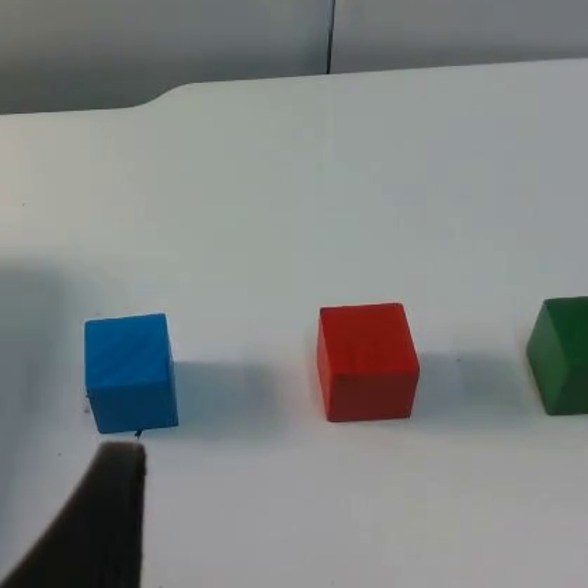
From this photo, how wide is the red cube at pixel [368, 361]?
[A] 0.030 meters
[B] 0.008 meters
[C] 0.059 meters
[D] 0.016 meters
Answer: C
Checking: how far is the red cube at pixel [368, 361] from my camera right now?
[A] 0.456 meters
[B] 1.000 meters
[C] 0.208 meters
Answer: A
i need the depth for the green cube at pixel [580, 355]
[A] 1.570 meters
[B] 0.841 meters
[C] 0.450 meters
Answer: C
